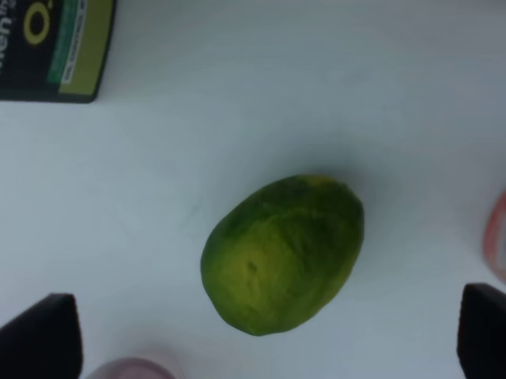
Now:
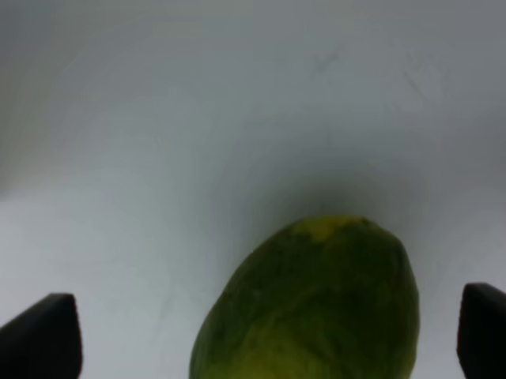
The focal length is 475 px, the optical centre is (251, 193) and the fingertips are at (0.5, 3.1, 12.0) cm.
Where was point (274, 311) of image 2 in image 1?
[273, 216]
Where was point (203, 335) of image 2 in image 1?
[222, 224]
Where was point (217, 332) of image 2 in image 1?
[232, 222]
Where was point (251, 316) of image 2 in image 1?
[258, 215]
